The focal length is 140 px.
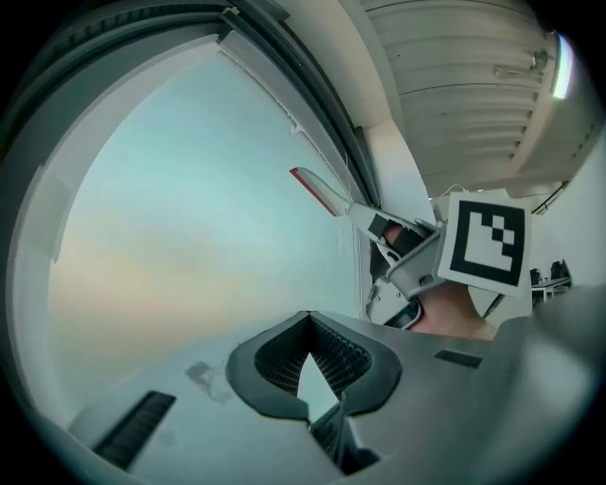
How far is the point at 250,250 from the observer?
0.582 feet

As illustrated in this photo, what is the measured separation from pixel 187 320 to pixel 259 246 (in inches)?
4.79

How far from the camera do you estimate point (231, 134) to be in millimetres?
163

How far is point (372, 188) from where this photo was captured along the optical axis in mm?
537

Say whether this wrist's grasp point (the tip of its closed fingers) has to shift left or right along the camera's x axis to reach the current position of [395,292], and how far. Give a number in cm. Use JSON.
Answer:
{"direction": "right", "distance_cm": 7.6}

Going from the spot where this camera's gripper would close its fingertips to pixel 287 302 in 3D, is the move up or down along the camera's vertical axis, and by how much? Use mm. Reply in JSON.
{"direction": "down", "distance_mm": 44}

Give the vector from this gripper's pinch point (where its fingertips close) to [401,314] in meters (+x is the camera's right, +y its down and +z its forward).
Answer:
(0.083, 0.015, 0.002)

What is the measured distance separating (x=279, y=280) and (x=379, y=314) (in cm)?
14.3

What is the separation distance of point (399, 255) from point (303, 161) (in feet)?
0.987

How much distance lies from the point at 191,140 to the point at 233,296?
7.37 inches

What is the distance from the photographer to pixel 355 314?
1.603ft

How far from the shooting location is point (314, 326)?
94 mm

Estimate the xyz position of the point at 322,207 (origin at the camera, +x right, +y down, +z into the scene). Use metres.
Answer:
(0.044, -0.089, 0.365)

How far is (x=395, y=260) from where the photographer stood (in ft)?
0.411

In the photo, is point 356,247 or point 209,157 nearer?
point 209,157

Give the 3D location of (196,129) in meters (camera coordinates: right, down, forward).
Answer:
(-0.131, -0.136, 0.121)

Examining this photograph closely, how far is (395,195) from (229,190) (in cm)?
77.7

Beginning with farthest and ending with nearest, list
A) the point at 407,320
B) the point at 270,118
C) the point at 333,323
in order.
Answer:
1. the point at 270,118
2. the point at 407,320
3. the point at 333,323

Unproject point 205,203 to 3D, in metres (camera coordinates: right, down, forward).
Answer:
(-0.108, -0.042, 0.135)

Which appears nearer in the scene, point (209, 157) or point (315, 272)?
point (209, 157)

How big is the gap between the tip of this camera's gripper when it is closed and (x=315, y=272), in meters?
0.191

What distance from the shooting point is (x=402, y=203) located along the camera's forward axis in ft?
2.069

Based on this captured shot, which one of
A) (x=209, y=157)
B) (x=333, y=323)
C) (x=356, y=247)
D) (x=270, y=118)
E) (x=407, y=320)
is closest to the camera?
(x=333, y=323)

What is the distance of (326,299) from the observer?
321 mm

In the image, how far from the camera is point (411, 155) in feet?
2.122

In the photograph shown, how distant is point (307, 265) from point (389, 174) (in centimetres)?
77.2

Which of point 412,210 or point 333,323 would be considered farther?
point 412,210
